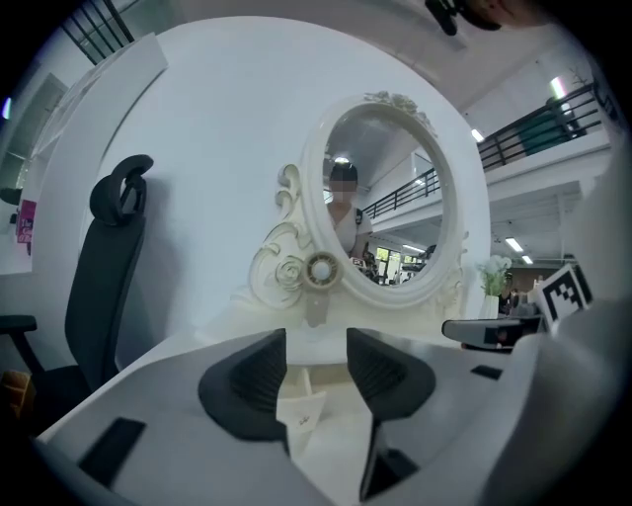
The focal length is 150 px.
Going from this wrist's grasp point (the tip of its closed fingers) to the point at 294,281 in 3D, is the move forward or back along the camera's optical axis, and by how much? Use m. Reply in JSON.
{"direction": "forward", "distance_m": 0.177}

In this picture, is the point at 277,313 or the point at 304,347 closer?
the point at 304,347

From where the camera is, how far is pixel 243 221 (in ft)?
1.066

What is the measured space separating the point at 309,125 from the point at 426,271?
21.26 inches

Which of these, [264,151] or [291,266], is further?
[264,151]

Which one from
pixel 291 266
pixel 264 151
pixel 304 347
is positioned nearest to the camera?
pixel 304 347

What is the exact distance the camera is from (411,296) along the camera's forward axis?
340 mm

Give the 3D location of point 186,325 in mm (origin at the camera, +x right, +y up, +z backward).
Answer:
(-336, -185, -294)

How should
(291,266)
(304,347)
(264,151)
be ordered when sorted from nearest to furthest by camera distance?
(304,347) → (291,266) → (264,151)

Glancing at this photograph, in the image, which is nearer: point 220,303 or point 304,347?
point 304,347

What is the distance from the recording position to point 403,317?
1.146ft

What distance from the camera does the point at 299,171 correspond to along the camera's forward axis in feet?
0.972

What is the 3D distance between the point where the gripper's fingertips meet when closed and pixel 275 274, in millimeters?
202

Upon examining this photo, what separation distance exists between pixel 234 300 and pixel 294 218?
0.713 ft

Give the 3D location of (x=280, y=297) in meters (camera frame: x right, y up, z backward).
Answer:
(-0.072, -0.090, -0.301)

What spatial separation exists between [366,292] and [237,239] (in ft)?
1.046

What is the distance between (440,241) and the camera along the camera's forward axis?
0.404 metres

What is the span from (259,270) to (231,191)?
210 millimetres

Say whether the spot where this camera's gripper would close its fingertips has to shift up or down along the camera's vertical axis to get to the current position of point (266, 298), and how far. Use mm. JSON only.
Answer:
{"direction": "down", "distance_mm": 38}

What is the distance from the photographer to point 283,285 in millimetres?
292

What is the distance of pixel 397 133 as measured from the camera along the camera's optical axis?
0.402m

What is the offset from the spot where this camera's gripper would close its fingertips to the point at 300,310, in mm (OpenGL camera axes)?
(-40, -69, -203)

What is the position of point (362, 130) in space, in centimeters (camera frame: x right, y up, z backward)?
(15.0, 39.2, -37.8)

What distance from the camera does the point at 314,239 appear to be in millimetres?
303

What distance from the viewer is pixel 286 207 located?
30.4 centimetres

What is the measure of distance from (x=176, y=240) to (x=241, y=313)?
258 millimetres

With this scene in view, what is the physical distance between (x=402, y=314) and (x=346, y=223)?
0.283m
